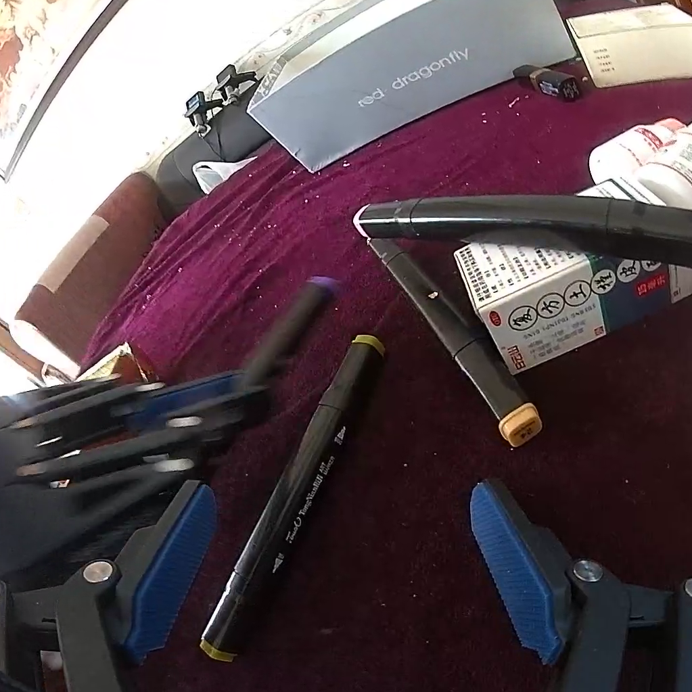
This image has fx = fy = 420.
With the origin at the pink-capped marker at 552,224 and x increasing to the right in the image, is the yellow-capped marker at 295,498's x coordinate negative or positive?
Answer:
negative
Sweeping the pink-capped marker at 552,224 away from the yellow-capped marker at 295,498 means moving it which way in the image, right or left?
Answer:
right
